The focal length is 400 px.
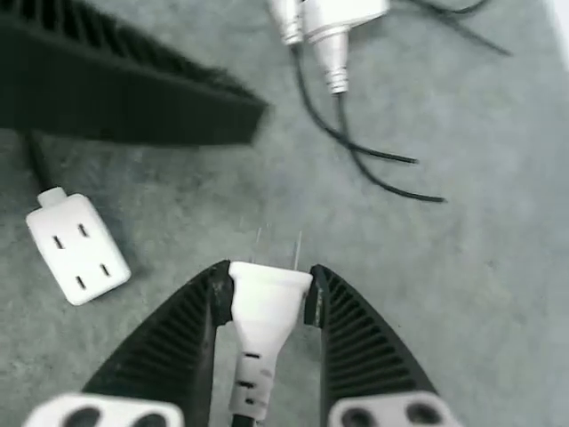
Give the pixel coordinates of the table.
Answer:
(462, 267)

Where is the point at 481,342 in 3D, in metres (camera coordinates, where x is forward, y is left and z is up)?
(0.316, -0.157, -0.104)

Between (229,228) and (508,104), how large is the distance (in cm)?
25.3

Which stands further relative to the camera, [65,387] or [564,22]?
[564,22]

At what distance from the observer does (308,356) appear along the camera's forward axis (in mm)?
263

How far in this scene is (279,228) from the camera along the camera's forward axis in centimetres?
25.7

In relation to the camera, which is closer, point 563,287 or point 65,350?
point 65,350

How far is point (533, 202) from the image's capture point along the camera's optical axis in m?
0.339

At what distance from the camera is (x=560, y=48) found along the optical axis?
0.357 meters

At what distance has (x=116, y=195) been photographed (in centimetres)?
22.3

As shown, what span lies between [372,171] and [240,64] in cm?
11.4

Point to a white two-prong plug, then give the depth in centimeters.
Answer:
[265, 307], 11.9 centimeters

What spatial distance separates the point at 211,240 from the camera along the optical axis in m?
0.241

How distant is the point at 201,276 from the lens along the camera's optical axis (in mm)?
123

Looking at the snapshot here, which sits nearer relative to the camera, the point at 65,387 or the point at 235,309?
the point at 235,309

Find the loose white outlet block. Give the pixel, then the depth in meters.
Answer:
(76, 248), 0.200 meters

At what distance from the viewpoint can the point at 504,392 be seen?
324 mm

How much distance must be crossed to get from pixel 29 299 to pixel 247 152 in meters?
0.142

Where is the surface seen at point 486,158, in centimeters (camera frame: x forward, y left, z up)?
(32.1, -16.4, 4.0)

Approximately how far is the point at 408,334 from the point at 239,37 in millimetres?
232
